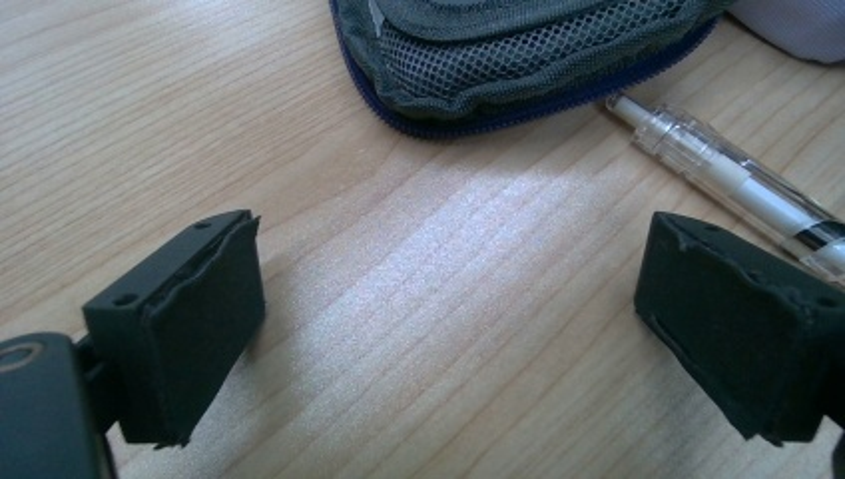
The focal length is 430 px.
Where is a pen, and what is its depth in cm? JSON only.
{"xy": [676, 138], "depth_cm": 11.0}
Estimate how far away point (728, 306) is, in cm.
6.4
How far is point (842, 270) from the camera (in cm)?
9.6
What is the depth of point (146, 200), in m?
0.109
